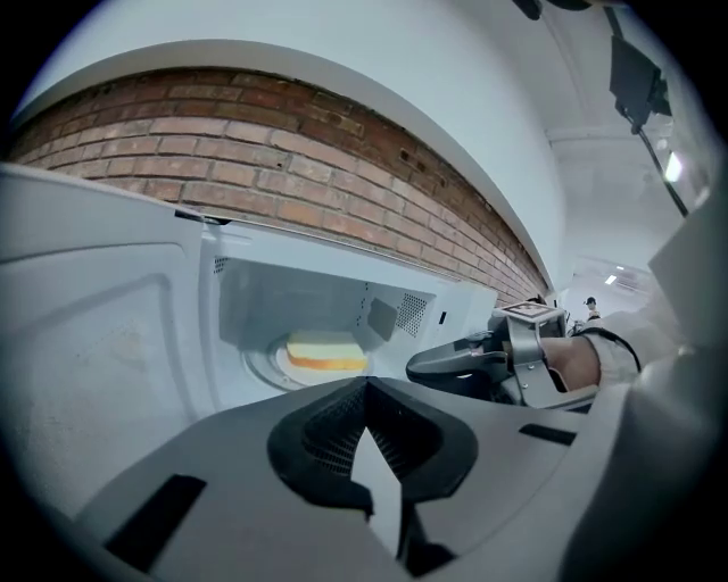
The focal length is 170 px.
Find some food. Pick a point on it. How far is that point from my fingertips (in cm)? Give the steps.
Where the fingertips would meet: pixel (376, 372), depth ≈ 11.0 cm
Food: pixel (316, 350), depth ≈ 28.1 cm
Forward = object depth - fingertip depth = 28.1 - 11.0 = 17.1 cm
Right of the fingertips ≈ -9.0 cm
Down from the fingertips ≈ 4.6 cm
Distance = √(forward² + right² + down²) = √(17.1² + (-9.0)² + 4.6²) = 19.9 cm
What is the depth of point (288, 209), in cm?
38.4
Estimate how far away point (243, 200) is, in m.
0.332
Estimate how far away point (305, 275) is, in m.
0.416
